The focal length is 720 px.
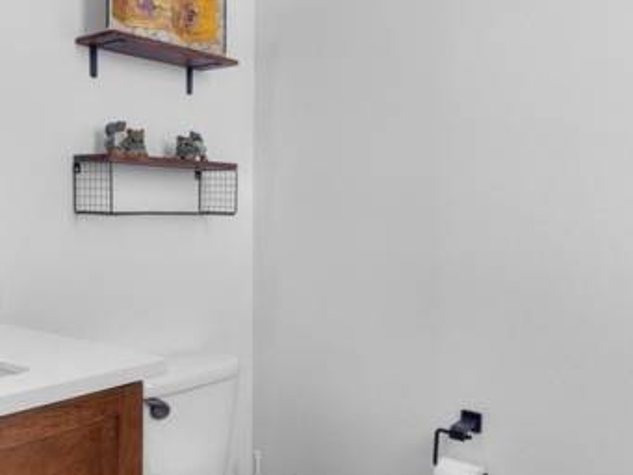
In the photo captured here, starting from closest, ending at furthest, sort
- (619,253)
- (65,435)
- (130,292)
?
(65,435) → (619,253) → (130,292)

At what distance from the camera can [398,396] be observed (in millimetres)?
2196

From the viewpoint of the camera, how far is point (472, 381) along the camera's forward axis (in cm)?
204

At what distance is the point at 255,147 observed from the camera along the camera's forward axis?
248cm

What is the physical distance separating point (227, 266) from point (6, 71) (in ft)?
3.11

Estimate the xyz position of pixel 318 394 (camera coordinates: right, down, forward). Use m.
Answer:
(0.01, 0.51, 2.38)

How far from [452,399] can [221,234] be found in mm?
906

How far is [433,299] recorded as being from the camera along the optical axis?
2.10 m

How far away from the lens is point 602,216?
5.89 ft

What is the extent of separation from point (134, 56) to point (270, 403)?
4.06 feet

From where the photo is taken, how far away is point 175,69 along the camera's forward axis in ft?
7.24

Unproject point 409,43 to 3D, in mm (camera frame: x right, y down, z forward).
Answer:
(280, -582, 2107)

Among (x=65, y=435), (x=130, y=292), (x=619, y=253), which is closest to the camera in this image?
(x=65, y=435)

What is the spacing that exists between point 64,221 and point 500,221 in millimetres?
1181

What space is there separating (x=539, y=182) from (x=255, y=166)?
101 centimetres

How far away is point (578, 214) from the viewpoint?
1.83m

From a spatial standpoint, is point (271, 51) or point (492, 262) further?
point (271, 51)

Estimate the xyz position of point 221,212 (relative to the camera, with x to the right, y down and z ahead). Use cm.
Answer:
(-31, -9, 236)

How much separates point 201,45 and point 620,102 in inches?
47.2

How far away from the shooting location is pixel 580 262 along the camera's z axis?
6.02 ft

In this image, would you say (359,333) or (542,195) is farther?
(359,333)

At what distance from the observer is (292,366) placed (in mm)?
2434

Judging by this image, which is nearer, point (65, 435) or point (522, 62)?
point (65, 435)
